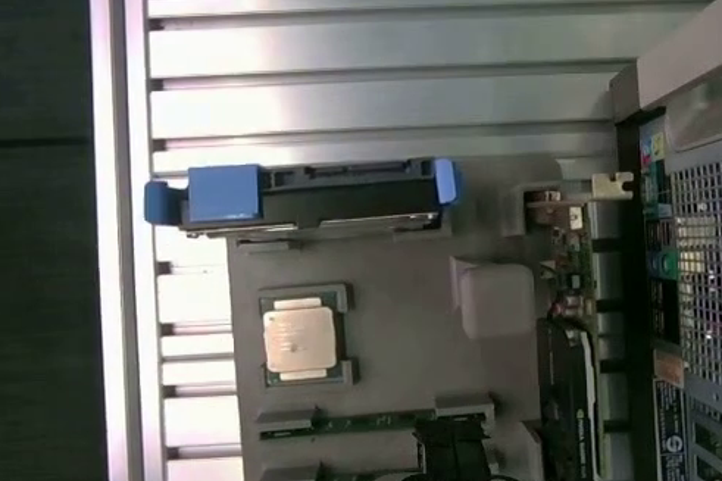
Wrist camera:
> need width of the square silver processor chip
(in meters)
Close to 0.043 m.
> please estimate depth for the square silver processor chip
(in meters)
Its depth is about 0.352 m.
